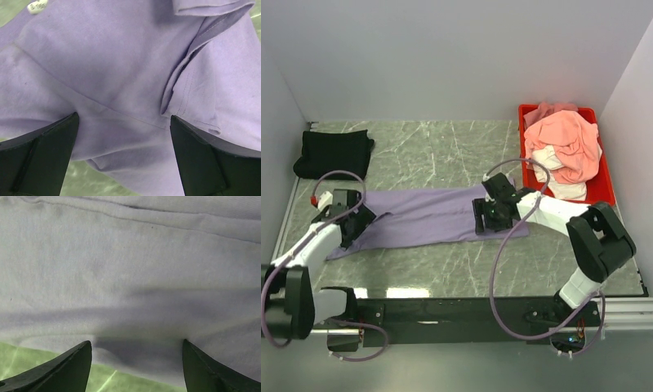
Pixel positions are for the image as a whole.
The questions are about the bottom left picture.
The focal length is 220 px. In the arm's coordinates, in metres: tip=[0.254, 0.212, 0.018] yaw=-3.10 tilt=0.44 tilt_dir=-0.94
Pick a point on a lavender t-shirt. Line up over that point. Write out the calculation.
Lavender t-shirt: pixel (139, 271)
Spot straight below the gripper: (138, 341)
Error right in the image ≈ 0.001 m
Error up in the image ≈ 0.050 m
Image right, in the arm's axes = (cos(yaw), sin(yaw)) = (cos(-3.10), sin(-3.10)) = (-0.999, -0.042)
Image up, in the arm's axes = (-sin(yaw), cos(yaw)) = (0.042, -0.999)
Move = error right × image right + error up × image up = 0.001 × (-0.999, -0.042) + 0.050 × (0.042, -0.999) = (0.001, -0.050) m
Target = tip + move = (0.254, 0.212) + (0.001, -0.050) = (0.255, 0.162) m
Distance to move = √(0.001² + (-0.050)²) = 0.050 m
Lined up to begin with (within 0.02 m)? 0.050 ≥ 0.02, so no
